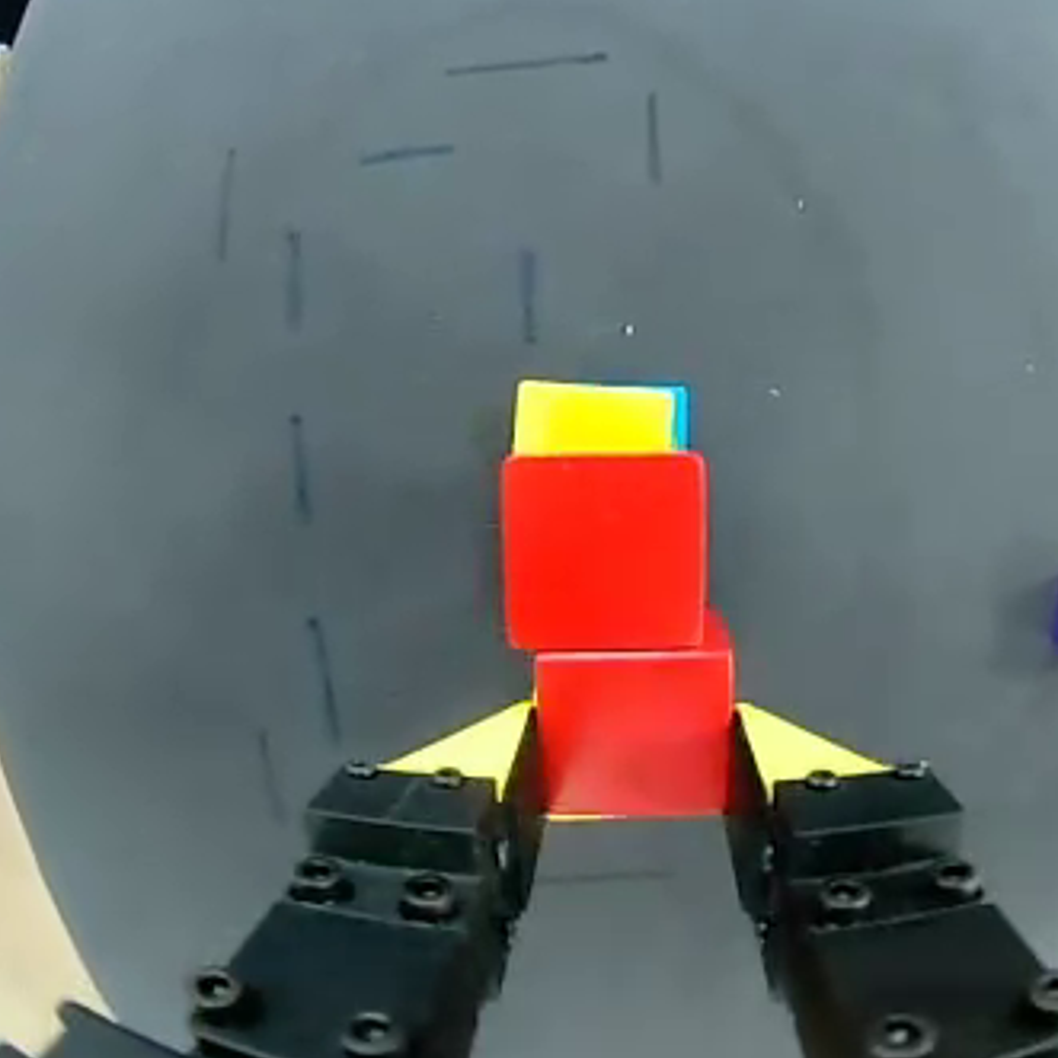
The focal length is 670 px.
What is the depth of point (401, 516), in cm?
21.4
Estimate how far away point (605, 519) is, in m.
0.10
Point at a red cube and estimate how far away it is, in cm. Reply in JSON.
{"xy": [605, 532], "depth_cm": 9.7}
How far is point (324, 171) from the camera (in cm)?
21.0
